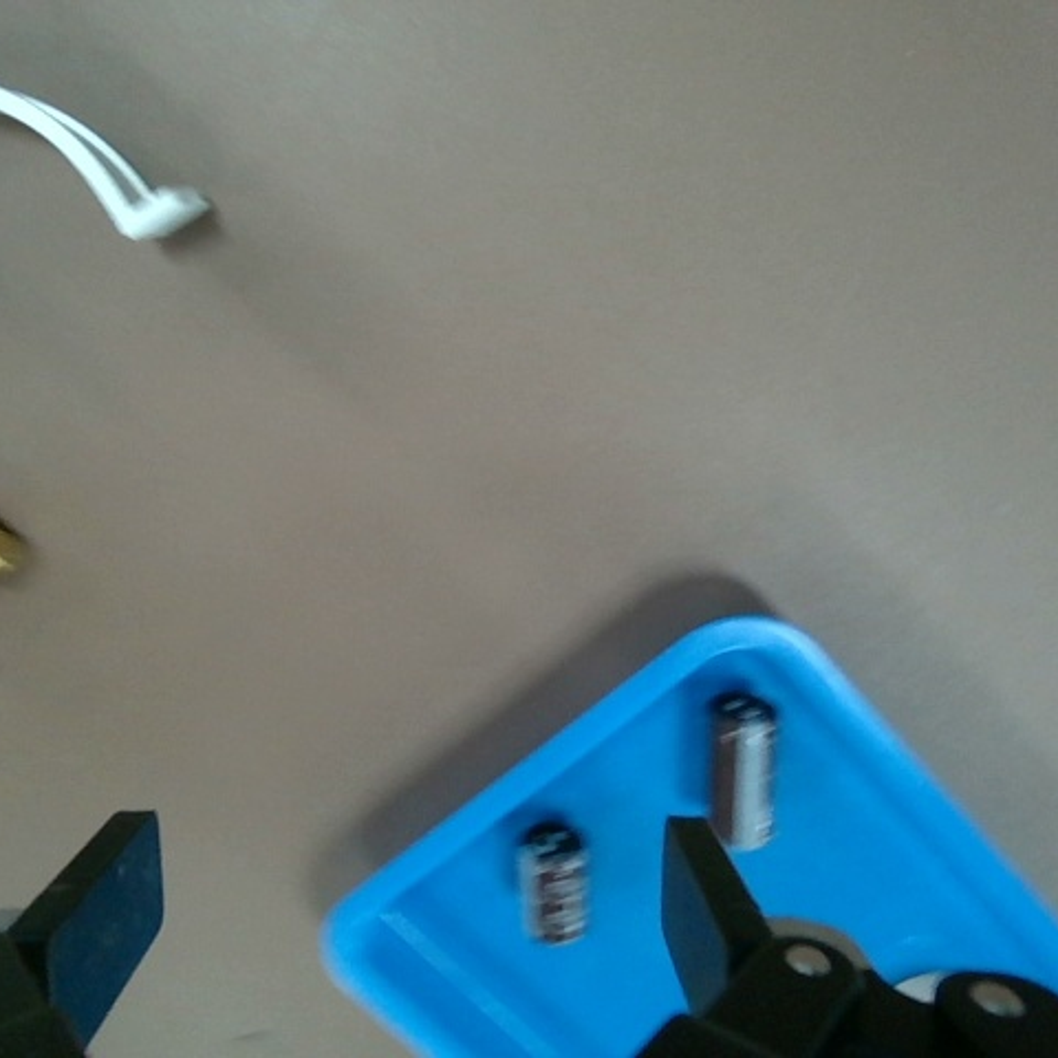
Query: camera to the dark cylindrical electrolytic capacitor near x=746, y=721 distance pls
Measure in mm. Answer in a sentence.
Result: The dark cylindrical electrolytic capacitor near x=746, y=721 sits 346 millimetres from the camera.
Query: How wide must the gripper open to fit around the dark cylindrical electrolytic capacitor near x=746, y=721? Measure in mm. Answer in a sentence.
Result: The real width of the dark cylindrical electrolytic capacitor near x=746, y=721 is roughly 24 millimetres.
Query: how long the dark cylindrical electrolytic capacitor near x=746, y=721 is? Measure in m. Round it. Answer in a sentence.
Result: Judging from the image, the dark cylindrical electrolytic capacitor near x=746, y=721 is about 0.06 metres long.
